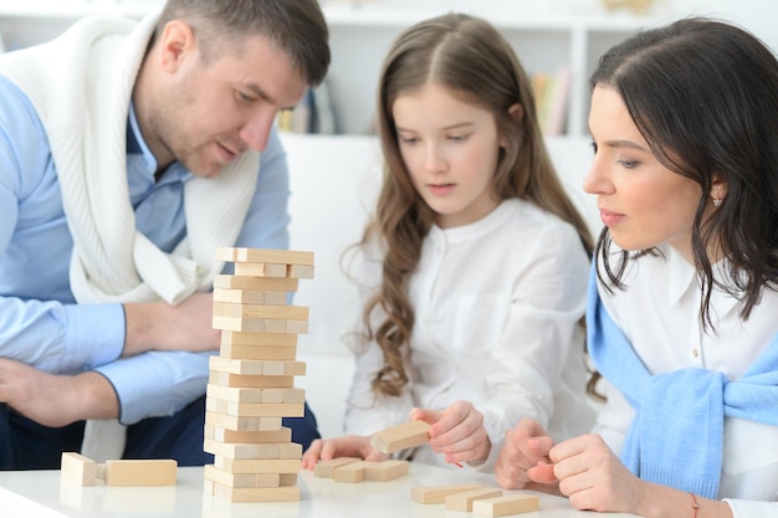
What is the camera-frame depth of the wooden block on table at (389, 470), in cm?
225.0
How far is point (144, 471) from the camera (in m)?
2.103
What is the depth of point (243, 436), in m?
2.052
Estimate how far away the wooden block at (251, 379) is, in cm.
204.5
